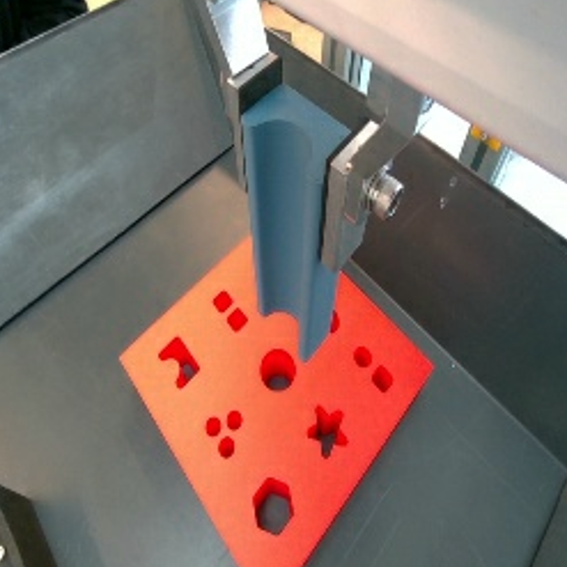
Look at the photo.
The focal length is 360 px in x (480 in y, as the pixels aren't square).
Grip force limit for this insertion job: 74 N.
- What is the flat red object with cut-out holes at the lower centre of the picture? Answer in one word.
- Board
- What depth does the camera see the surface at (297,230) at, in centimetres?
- Approximately 15.5 centimeters.
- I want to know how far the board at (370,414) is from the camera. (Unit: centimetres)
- Approximately 33.6 centimeters.
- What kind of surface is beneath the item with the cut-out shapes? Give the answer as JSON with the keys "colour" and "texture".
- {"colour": "grey", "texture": "smooth"}
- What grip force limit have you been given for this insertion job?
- The grip force limit for this job is 74 N.
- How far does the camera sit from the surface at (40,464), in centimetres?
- Approximately 36.1 centimeters.
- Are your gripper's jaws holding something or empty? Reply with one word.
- Holding
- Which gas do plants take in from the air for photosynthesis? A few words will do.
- Carbon dioxide gas
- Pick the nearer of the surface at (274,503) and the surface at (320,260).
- The surface at (320,260).
